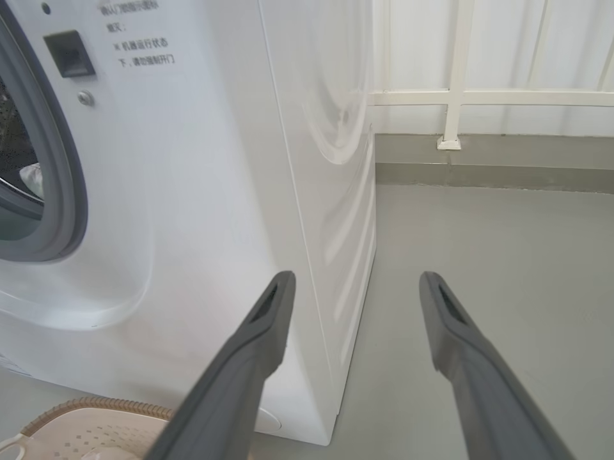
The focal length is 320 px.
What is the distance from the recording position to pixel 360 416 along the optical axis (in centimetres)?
42.8

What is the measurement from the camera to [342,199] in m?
0.35

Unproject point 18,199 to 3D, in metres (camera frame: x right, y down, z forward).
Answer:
(-0.334, -0.036, 0.390)

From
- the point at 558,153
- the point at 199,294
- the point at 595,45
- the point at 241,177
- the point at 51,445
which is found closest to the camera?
the point at 241,177

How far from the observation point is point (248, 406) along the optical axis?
0.07 meters

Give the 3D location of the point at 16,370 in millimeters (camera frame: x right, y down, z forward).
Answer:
(-464, 225, 532)

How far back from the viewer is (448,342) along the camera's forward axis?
72 millimetres

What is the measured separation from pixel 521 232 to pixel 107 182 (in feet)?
2.63

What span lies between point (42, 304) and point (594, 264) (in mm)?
912

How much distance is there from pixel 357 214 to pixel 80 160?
310 mm

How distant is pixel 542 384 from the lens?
414 millimetres

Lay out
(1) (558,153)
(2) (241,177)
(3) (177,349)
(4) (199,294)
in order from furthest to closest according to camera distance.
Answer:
(1) (558,153), (3) (177,349), (4) (199,294), (2) (241,177)

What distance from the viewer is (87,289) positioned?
1.064 feet

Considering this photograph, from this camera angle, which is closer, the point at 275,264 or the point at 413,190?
the point at 275,264

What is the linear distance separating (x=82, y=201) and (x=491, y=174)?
96.3 cm

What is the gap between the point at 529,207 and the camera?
772mm

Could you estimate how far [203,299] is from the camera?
23.5cm

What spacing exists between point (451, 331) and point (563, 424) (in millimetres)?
486

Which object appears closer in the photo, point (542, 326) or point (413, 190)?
point (542, 326)

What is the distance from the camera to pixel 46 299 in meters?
0.36

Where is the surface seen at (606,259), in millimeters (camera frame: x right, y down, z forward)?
(633, 63, 582)

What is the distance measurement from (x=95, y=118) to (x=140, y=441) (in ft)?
1.06

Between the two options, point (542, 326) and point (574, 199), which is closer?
point (542, 326)
